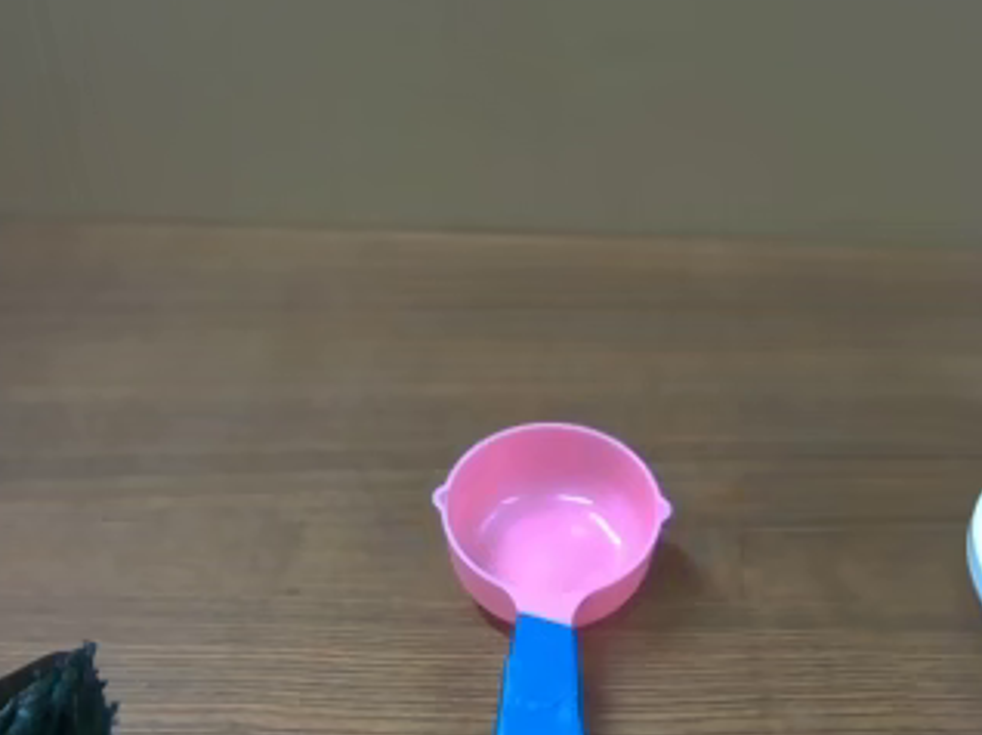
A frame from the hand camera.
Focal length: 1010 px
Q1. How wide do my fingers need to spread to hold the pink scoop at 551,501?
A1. About 76 millimeters

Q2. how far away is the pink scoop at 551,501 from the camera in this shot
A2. About 369 millimeters

